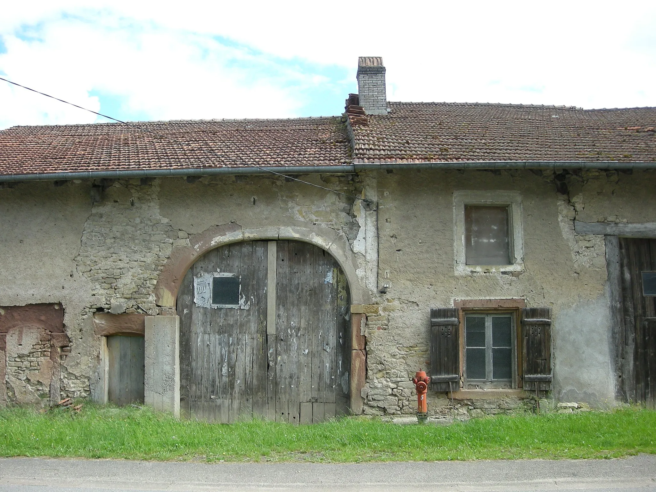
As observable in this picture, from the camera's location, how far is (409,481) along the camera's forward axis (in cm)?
529

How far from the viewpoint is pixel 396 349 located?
26.3 ft

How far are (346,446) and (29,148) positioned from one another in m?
7.13

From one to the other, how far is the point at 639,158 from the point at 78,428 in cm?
826

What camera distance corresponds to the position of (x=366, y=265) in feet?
26.7

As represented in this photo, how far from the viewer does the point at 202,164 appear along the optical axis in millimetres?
8055

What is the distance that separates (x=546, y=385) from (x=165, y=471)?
5.21m

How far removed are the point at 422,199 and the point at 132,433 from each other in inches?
194

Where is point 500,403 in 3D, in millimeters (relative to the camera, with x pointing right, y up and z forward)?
(2433, -2216, 7992)

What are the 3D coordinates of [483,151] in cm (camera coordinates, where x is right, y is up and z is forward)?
(223, 135, 816)

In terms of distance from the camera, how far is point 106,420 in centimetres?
750

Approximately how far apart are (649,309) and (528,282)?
188 centimetres

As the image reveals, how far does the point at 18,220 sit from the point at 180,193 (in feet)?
8.03

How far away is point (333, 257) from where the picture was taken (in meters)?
8.32

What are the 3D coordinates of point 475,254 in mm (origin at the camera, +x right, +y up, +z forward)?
(2162, -124, 8320)

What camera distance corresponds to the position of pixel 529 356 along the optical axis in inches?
313

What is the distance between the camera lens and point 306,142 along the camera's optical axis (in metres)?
9.22

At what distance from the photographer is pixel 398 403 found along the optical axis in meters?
7.93
